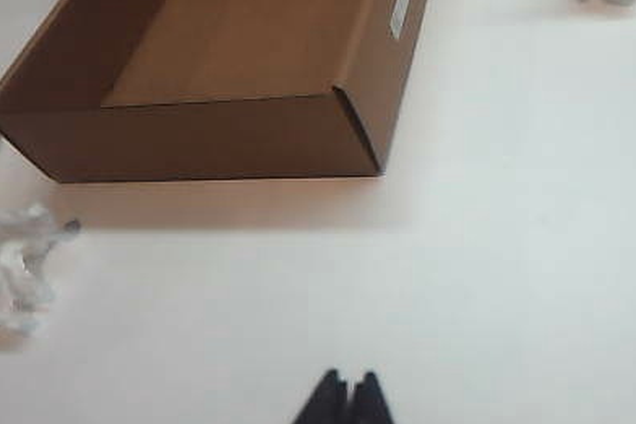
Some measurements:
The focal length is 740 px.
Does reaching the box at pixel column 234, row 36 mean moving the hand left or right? Going by the photo, left.
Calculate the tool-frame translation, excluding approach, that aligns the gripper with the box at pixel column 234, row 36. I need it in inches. Go 4.6 in left and 4.7 in down.
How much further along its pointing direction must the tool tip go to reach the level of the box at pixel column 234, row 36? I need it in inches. Close to 14.1 in.
